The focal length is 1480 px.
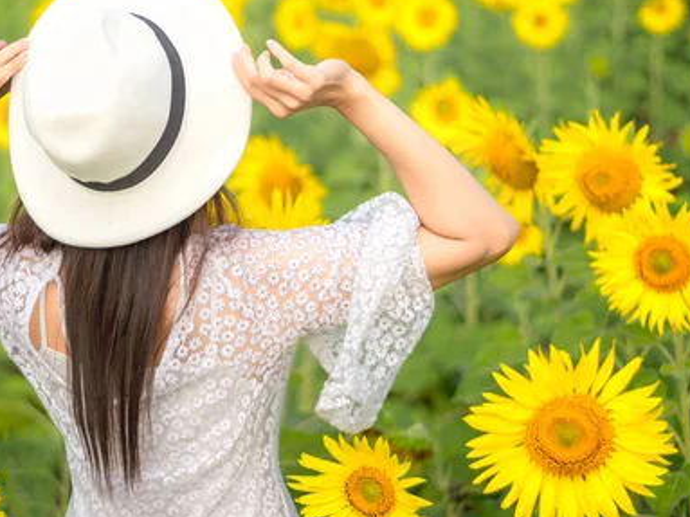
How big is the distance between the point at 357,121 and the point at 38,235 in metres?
0.43

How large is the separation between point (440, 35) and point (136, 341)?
3410mm

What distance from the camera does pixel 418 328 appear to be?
183cm

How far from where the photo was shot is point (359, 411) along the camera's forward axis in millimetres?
1881

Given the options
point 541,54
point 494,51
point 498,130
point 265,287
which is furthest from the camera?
point 494,51

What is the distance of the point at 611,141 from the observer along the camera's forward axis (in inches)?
99.5

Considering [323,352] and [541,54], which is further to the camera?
[541,54]

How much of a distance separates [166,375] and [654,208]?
1049 mm

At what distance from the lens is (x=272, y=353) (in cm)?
181

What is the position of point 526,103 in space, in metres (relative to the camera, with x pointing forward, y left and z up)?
(5.17, -0.64, 0.54)

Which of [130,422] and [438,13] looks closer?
[130,422]

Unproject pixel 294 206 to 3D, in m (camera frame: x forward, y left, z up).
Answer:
(2.70, 0.09, 0.10)

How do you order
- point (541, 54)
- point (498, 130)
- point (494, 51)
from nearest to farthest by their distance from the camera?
point (498, 130)
point (541, 54)
point (494, 51)

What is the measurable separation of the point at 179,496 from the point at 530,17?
3157 mm

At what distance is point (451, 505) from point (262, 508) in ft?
2.45

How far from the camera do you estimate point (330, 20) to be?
5515 millimetres

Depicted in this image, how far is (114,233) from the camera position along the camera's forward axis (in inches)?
68.2

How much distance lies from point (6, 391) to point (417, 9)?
8.61 ft

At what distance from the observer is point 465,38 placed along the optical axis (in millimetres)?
5680

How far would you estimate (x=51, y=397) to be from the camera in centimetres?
190

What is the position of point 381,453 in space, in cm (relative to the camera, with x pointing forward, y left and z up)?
(196, -5, -26)

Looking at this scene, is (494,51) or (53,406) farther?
(494,51)

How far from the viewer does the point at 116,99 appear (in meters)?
1.63
